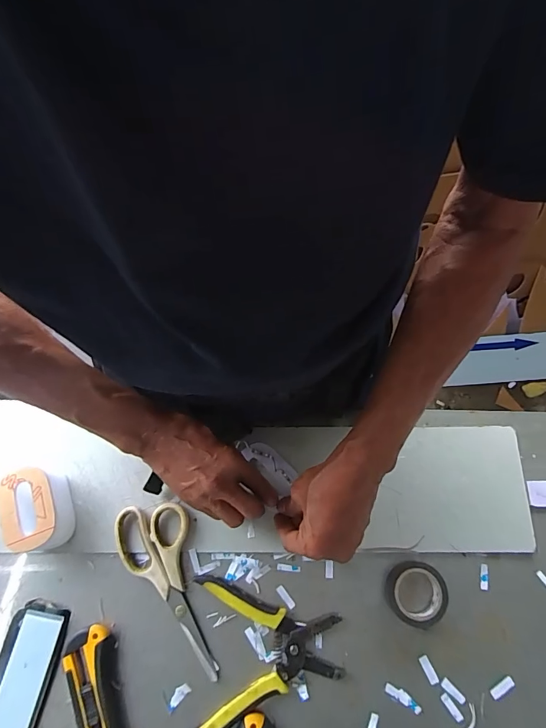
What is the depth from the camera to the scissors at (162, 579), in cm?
41.4
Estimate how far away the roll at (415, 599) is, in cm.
40.8
